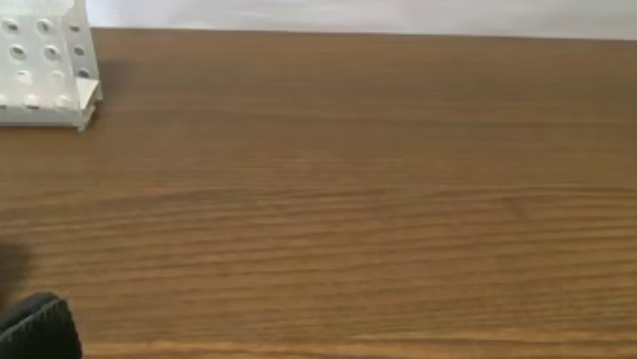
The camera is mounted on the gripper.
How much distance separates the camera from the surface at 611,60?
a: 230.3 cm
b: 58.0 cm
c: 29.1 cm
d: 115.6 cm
b
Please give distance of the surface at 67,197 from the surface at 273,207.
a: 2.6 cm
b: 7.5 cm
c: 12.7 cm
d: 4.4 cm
c
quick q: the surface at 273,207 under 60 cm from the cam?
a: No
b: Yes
b
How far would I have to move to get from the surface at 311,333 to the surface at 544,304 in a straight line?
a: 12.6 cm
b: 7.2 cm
a
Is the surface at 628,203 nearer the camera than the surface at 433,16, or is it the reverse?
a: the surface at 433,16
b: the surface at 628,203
b
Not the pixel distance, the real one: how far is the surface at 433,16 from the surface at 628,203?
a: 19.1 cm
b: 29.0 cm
b
